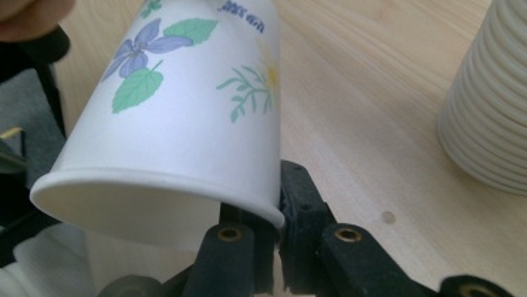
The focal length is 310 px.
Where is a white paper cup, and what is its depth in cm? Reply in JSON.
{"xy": [171, 152], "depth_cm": 6.7}
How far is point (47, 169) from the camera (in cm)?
120.3
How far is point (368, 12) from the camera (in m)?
0.22
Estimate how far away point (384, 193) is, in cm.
15.5
